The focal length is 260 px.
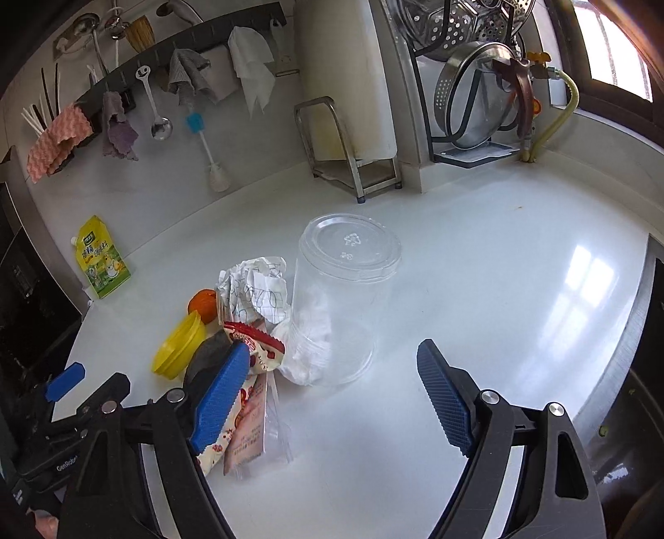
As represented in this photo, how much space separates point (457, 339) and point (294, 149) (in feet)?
1.62

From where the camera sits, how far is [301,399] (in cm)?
16.7

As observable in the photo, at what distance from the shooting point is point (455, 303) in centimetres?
19.3

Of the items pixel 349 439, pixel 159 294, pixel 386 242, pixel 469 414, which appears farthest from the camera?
pixel 159 294

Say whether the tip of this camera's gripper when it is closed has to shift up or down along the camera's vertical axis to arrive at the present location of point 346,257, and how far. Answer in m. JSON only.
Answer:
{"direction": "up", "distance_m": 0.048}

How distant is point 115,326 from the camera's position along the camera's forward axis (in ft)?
1.03

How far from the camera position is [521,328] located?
0.15m

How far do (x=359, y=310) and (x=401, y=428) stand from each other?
0.263 feet

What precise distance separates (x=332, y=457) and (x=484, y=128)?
470 mm

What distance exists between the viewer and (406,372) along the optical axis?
0.16 meters

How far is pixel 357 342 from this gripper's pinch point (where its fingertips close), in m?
0.03

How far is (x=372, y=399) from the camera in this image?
155 mm

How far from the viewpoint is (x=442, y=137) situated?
291mm

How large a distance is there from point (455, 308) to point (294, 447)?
15.9 cm

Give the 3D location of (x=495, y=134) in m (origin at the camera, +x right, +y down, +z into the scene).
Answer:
(0.280, -0.257, 0.319)

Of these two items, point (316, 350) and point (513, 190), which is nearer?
point (316, 350)

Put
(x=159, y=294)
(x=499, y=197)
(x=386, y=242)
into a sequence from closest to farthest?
(x=386, y=242) → (x=499, y=197) → (x=159, y=294)

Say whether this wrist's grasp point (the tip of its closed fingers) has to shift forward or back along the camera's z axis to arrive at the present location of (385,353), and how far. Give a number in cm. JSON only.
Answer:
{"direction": "forward", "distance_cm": 5.0}

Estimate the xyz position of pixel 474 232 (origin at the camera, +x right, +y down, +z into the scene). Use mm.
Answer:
(160, -56, 254)

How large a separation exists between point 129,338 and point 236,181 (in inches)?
14.69

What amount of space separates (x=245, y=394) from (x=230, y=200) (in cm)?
46.3

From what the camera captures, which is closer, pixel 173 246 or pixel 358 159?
pixel 358 159

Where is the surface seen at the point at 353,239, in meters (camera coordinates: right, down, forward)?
(0.009, -0.020, 0.117)

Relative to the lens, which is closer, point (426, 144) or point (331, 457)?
point (331, 457)

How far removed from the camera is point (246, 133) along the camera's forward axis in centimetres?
43.4

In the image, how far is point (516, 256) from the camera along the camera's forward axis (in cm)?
21.0

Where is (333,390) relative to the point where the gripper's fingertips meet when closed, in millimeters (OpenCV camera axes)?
(-1, 39, 38)
